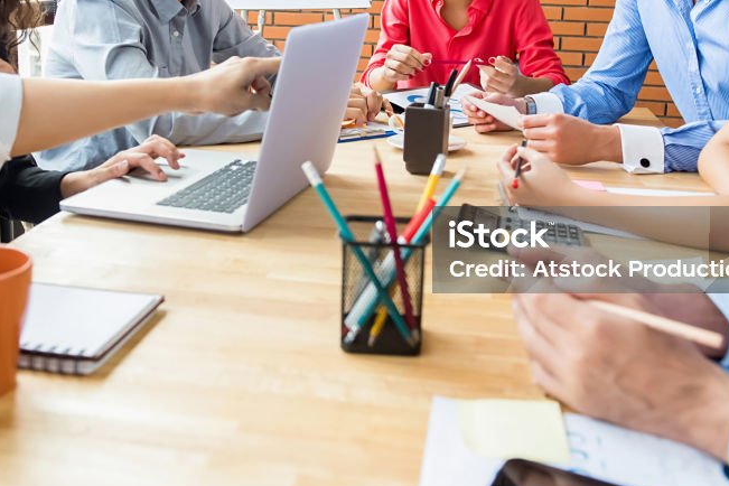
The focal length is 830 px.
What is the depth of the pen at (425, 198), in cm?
86.3
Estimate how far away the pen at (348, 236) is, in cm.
80.1
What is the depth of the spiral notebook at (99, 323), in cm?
82.2
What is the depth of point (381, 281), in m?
0.813
